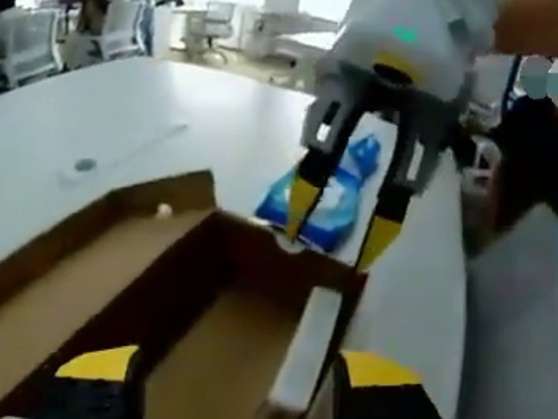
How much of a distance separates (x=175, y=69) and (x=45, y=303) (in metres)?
0.983

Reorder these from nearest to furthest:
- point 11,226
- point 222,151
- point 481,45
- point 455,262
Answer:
point 481,45
point 11,226
point 455,262
point 222,151

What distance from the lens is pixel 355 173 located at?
0.555 metres

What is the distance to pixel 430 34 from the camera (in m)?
0.134

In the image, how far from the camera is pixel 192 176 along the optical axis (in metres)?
0.324

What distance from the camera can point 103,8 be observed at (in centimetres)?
234.0

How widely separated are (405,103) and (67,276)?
316mm

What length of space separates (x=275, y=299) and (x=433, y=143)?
0.216 meters

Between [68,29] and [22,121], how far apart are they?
9.996 ft

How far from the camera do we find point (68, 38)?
2.447m

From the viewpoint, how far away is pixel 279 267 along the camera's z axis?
1.018ft

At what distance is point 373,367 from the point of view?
0.306 ft

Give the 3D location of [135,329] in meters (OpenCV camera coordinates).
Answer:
(-0.111, 0.097, 0.235)

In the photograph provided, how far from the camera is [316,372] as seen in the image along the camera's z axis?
0.219 m

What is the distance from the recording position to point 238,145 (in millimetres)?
625

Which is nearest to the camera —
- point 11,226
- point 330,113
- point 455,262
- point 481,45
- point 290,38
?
point 481,45

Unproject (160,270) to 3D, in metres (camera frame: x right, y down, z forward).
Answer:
(-0.094, 0.050, 0.255)

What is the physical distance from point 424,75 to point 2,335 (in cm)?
34.1

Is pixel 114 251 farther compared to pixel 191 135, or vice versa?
pixel 191 135

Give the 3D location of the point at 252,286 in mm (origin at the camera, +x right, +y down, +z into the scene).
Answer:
(-26, 80, 338)

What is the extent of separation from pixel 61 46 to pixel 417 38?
360.3 centimetres

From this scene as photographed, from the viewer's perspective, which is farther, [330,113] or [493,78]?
[493,78]
